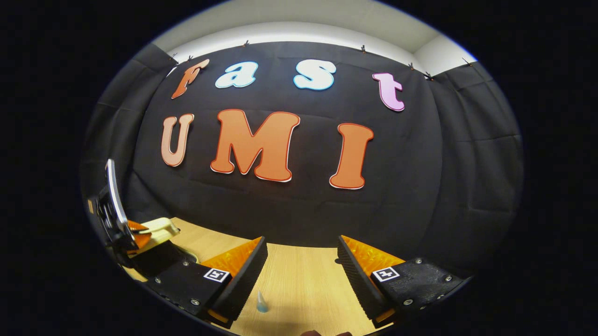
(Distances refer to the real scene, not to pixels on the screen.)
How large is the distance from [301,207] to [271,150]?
0.926ft

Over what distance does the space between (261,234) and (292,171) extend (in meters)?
0.360

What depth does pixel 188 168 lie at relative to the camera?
0.558 m

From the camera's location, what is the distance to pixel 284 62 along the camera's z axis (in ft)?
1.733

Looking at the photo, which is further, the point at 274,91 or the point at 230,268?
the point at 274,91

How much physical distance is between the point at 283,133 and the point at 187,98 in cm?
62.3

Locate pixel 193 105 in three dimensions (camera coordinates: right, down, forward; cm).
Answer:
(-54.2, -38.7, 53.3)

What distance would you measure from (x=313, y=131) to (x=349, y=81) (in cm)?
32.7

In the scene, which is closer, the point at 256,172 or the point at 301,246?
the point at 256,172

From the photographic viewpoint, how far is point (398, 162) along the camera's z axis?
570 millimetres

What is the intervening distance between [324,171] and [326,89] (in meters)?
0.391

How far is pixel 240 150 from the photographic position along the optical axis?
550 millimetres

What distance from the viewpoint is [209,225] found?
614 millimetres

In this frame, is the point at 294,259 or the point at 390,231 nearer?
the point at 294,259

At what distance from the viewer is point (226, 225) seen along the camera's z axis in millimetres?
612

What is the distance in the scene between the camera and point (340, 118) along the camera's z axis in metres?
0.548

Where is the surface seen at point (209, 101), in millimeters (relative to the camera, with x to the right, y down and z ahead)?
(-431, -381, 535)

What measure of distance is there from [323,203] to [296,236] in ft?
0.721

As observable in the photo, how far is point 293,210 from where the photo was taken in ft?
1.948

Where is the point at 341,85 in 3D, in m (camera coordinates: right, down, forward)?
(0.178, -0.434, 0.530)

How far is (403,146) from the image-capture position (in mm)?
562
